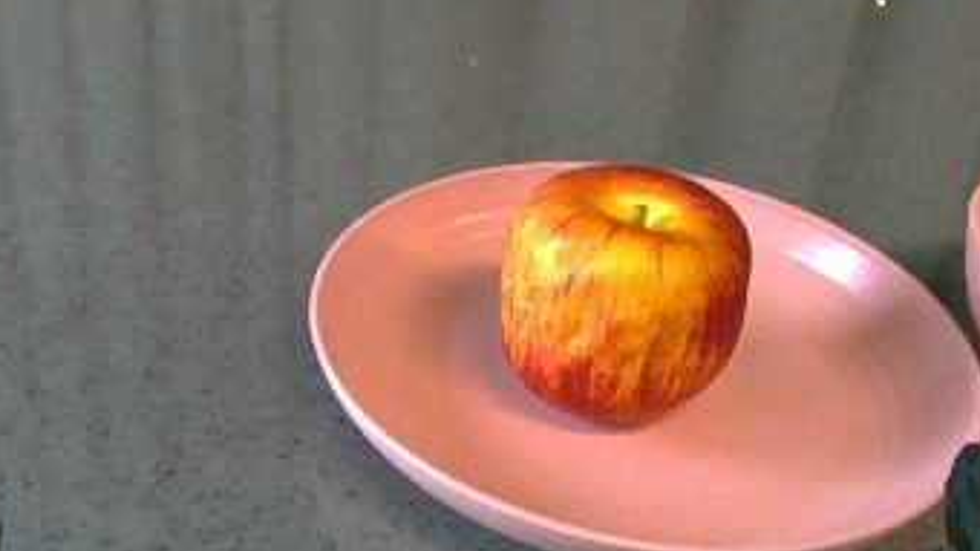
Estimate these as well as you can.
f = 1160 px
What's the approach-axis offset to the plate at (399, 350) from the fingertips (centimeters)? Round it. 21
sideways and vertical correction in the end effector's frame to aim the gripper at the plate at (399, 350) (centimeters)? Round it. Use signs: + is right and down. 1, 14
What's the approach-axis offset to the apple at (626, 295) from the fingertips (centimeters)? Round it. 17
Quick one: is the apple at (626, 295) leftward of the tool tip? no
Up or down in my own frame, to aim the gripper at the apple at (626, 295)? down
